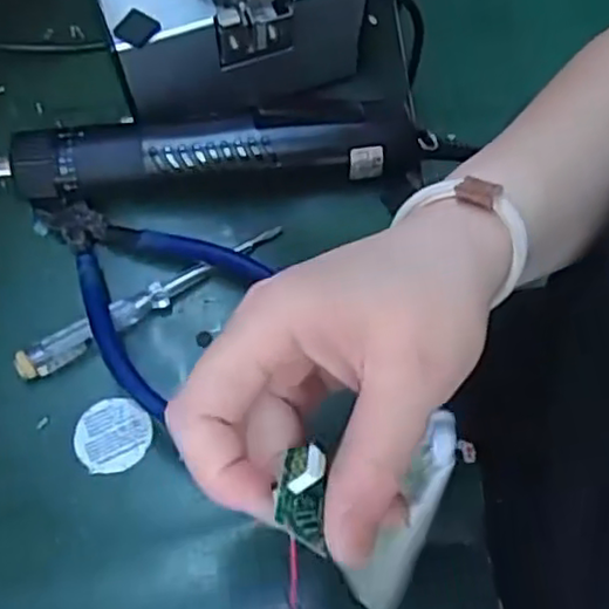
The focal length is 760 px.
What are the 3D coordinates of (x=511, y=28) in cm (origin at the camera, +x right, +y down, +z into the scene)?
(44.6, -59.5, 160.5)

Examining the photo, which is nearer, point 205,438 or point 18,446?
point 205,438

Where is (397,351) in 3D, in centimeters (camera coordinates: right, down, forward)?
(2.9, 1.4, 23.4)

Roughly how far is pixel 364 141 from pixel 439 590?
213 millimetres

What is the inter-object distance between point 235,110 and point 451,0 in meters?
1.314

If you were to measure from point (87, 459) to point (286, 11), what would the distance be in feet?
0.739

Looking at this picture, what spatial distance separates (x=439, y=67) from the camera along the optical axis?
62.65 inches

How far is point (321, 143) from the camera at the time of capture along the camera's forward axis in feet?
1.234

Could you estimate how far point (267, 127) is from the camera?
1.212 feet

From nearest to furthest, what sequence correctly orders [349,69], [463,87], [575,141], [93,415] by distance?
[575,141] → [93,415] → [349,69] → [463,87]

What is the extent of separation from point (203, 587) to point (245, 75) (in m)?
0.243

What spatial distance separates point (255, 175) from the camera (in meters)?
0.385

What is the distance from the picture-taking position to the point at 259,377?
0.231 meters

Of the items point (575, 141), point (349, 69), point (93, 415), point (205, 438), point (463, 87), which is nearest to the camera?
point (205, 438)

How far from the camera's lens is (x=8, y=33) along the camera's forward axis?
0.418m

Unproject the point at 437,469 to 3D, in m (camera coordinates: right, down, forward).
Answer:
(0.045, 0.056, 0.261)

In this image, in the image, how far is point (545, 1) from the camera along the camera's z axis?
160.8cm

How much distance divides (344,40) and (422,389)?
225 millimetres

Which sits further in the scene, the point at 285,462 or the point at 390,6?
the point at 390,6

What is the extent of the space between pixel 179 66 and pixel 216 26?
2.9cm

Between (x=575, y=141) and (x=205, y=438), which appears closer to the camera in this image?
(x=205, y=438)

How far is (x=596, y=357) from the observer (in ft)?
0.944

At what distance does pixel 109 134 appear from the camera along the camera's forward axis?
37.3 centimetres
